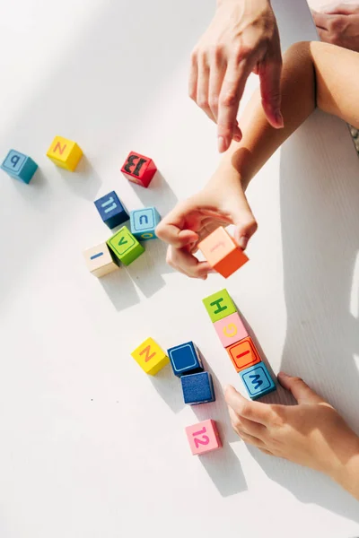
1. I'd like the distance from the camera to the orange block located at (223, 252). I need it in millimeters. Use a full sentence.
From the lens, the orange block located at (223, 252) is about 734 millimetres away.
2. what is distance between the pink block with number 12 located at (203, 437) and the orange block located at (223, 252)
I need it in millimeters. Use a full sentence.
The real-world distance between the pink block with number 12 located at (203, 437) and the orange block located at (223, 252) is approximately 208 millimetres.
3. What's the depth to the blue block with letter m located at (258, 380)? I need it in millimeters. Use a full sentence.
The image puts the blue block with letter m located at (258, 380) at a depth of 828 millimetres.
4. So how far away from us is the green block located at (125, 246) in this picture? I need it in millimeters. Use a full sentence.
The green block located at (125, 246) sits 901 millimetres from the camera.
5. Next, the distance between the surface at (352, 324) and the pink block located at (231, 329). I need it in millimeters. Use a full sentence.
The surface at (352, 324) and the pink block located at (231, 329) sit about 124 millimetres from each other.
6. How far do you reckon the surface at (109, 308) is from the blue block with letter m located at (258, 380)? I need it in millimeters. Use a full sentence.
The distance separating the surface at (109, 308) and the blue block with letter m located at (258, 380) is roughly 188 millimetres.
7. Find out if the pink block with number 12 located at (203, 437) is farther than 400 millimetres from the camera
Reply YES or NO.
YES
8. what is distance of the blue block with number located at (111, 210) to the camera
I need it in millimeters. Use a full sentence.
Measured from the camera, the blue block with number located at (111, 210) is 916 millimetres away.
